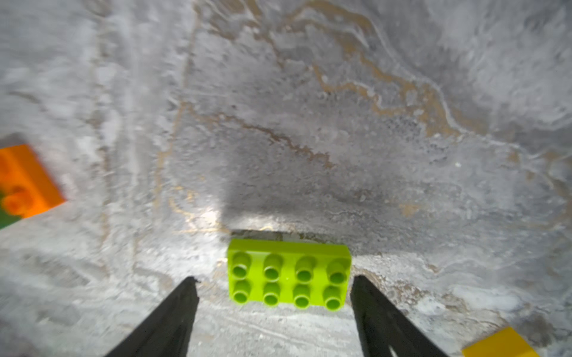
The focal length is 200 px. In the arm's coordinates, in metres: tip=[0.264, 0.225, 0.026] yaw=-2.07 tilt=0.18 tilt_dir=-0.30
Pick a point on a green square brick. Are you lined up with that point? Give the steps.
Green square brick: pixel (298, 274)
Going straight down, the gripper lands at: (278, 279)
Offset right in the picture ≈ 0.010 m
Offset up in the picture ≈ 0.002 m
Picture right, in the arm's axes = (cos(yaw), sin(yaw)) = (cos(-2.07), sin(-2.07)) = (-0.479, -0.878)
Picture up, in the arm's axes = (-sin(yaw), cos(yaw)) = (0.878, -0.479)
Move = offset right × picture right + offset up × picture up = 0.010 × (-0.479, -0.878) + 0.002 × (0.878, -0.479) = (-0.003, -0.010) m
Goal = tip + move = (0.264, 0.225) + (-0.003, -0.010) = (0.261, 0.215) m
Length of the move = √((-0.003)² + (-0.010)²) = 0.010 m
Lined up (within 0.02 m)? 0.010 < 0.02, so yes
